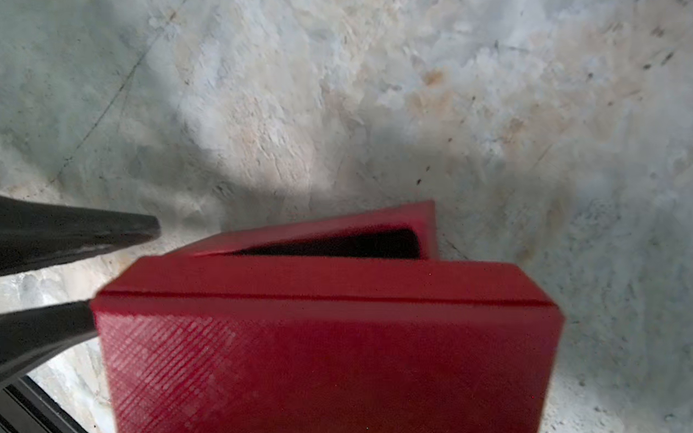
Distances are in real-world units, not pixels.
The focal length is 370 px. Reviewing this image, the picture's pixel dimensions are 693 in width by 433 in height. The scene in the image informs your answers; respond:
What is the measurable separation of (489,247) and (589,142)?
35 mm

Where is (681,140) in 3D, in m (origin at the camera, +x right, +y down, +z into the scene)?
(0.081, -0.017, 0.098)

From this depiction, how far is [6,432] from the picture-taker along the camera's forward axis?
0.665 feet

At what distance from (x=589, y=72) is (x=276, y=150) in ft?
0.294

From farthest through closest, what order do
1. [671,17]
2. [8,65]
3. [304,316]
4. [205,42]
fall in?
[8,65] > [205,42] > [671,17] > [304,316]

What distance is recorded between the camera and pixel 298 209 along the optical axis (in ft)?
0.419

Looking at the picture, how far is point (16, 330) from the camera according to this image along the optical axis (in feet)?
0.333

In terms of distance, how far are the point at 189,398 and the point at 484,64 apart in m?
0.105

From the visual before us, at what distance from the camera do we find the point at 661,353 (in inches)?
4.19

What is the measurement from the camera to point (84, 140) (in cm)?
14.8

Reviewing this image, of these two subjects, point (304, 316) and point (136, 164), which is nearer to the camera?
point (304, 316)

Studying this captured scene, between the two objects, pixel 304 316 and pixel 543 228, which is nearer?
pixel 304 316

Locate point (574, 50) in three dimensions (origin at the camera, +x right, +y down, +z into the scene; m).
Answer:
(0.057, -0.039, 0.100)

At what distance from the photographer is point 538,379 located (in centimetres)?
7.0

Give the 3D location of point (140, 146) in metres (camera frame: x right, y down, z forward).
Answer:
(-0.080, -0.025, 0.141)

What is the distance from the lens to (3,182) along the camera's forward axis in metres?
0.166

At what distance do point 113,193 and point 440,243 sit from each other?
13.1cm

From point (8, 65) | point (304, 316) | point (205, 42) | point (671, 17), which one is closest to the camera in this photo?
point (304, 316)

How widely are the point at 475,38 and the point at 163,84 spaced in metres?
0.104

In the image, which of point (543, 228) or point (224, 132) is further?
point (224, 132)

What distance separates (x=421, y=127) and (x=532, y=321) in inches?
2.45

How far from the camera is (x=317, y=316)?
66 millimetres

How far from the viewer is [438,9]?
106mm
